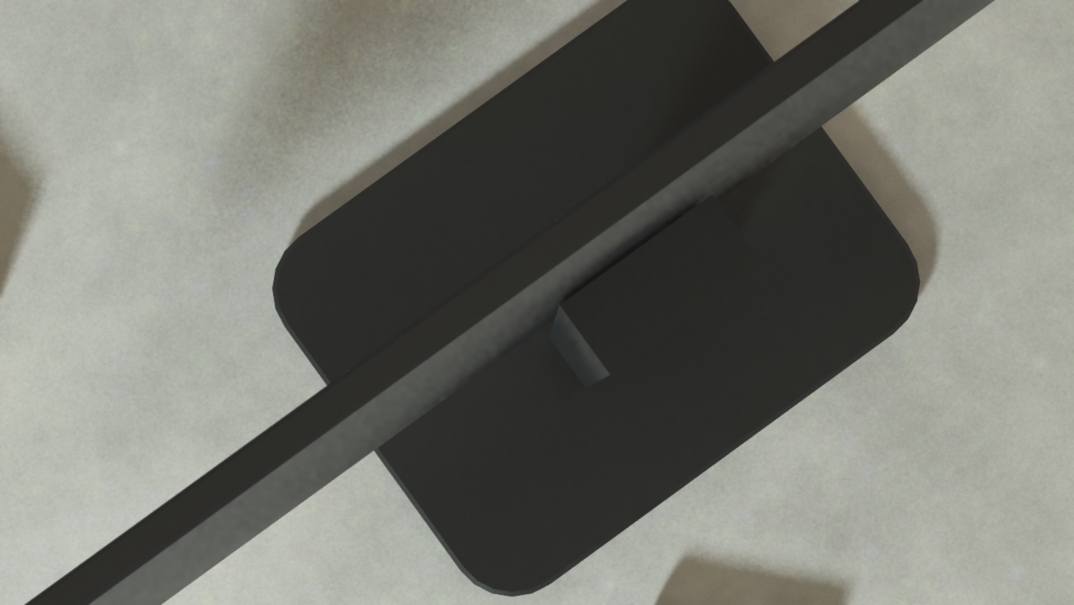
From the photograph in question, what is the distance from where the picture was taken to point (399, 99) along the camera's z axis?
1025 mm

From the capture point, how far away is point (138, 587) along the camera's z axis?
62.9 cm

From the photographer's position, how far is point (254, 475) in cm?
53.9

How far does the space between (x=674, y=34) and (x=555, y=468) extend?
179 mm

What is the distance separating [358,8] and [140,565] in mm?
518

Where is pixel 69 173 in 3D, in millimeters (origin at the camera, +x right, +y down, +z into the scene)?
(-187, -52, 1022)

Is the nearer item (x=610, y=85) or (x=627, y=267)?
(x=627, y=267)

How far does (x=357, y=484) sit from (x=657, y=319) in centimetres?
30.4

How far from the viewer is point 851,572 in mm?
1017

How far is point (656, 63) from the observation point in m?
1.016

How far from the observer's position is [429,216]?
1.012 meters

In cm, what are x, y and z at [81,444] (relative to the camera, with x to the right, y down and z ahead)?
(-18.2, 5.7, 101.7)

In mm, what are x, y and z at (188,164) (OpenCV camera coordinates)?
(-140, -55, 1023)

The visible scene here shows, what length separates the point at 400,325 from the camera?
3.315ft

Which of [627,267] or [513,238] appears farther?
[513,238]

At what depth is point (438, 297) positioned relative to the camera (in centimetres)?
101.1

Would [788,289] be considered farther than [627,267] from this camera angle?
Yes

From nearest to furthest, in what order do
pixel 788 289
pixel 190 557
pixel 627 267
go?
1. pixel 190 557
2. pixel 627 267
3. pixel 788 289

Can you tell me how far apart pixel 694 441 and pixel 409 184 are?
15.2 centimetres

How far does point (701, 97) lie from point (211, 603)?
28.0cm

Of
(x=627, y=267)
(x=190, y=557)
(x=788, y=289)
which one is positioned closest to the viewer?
(x=190, y=557)

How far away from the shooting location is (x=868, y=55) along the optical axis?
61.8 centimetres
